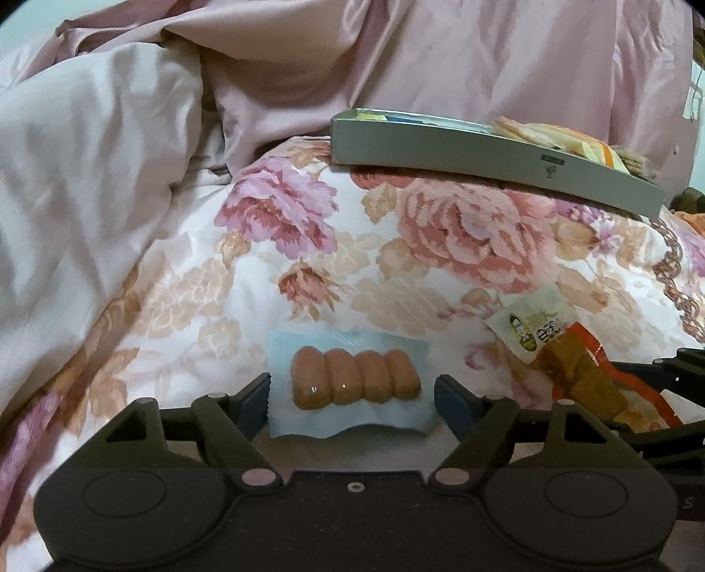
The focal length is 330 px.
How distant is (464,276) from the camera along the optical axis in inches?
9.56

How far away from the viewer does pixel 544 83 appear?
0.414 meters

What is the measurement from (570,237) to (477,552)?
298 millimetres

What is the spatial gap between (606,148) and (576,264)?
135mm

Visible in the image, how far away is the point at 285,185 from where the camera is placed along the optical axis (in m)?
0.256

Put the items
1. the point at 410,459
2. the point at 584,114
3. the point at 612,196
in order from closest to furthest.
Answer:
the point at 410,459 < the point at 612,196 < the point at 584,114

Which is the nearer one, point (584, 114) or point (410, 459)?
point (410, 459)

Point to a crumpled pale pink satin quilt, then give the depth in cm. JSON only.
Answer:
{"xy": [102, 185], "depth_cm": 15.1}

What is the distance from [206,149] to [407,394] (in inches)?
13.53

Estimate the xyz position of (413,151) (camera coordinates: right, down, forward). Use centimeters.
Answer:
(4.4, -11.7, 23.1)

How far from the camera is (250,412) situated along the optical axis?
0.370 feet

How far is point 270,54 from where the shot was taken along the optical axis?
0.878 feet

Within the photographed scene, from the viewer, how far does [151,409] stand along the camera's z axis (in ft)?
0.259

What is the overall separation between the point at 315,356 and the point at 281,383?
0.021m

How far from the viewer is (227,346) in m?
0.185

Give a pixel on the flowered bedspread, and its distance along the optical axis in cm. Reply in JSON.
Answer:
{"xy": [397, 247], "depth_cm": 25.8}

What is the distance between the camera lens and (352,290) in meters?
0.229

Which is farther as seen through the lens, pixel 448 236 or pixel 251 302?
pixel 448 236

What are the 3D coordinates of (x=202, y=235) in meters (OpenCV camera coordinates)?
(-0.135, -0.060, 0.263)
